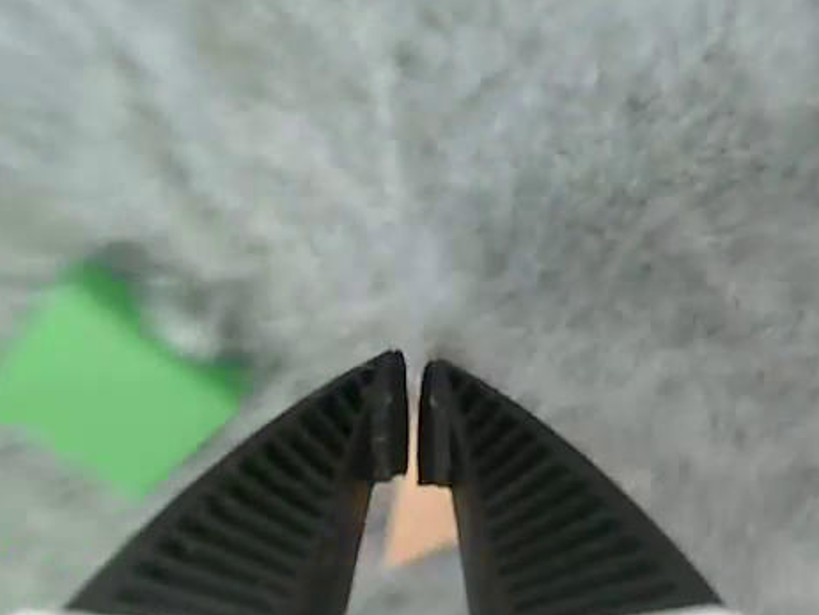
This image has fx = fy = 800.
### width of the green square at (x=100, y=387)? Measure in centimetres. Don't use digits.
Four centimetres.

### Need depth of the green square at (x=100, y=387) from the camera. Measure in centimetres. Don't use digits.
Fourteen centimetres.

